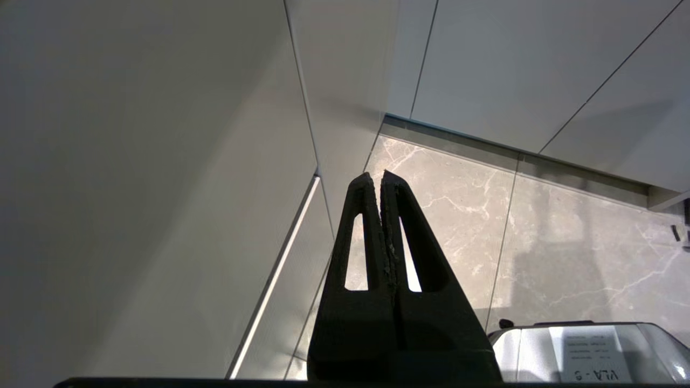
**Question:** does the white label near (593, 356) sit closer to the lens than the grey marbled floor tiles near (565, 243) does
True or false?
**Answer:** True

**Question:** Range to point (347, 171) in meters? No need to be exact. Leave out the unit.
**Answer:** 0.62

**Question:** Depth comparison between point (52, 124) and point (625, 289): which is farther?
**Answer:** point (625, 289)

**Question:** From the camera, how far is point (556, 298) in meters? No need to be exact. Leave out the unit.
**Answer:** 0.82

